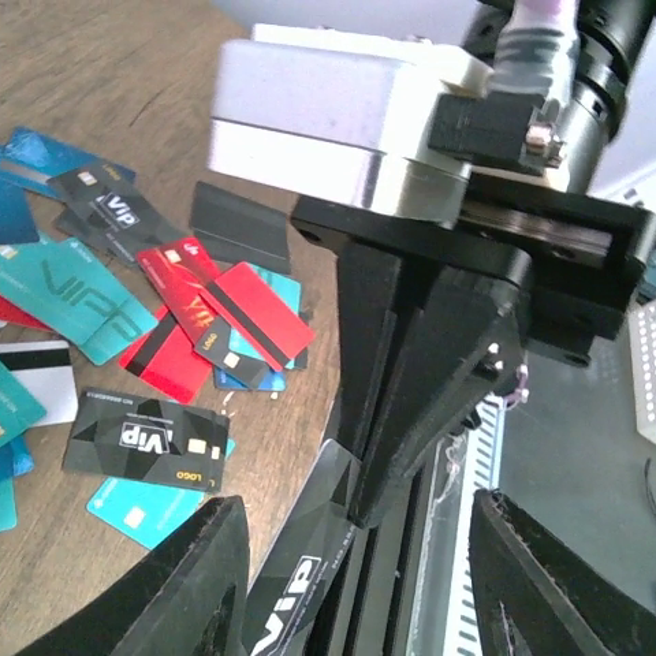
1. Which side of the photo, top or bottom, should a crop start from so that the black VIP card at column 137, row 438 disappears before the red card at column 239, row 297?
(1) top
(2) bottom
(2) bottom
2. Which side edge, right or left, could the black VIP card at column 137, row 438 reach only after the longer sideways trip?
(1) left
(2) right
(2) right
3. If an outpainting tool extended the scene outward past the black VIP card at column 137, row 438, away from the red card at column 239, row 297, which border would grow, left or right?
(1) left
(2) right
(1) left
